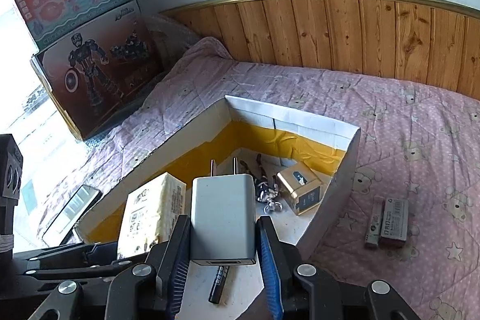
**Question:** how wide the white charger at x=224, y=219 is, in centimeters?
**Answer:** 3.0 centimeters

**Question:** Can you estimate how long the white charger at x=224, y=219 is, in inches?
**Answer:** 1.7 inches

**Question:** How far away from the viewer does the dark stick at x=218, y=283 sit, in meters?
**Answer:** 0.284 meters

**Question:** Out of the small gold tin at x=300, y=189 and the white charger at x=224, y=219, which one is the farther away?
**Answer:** The small gold tin

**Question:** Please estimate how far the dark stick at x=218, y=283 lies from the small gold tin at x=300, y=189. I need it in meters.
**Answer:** 0.160 meters

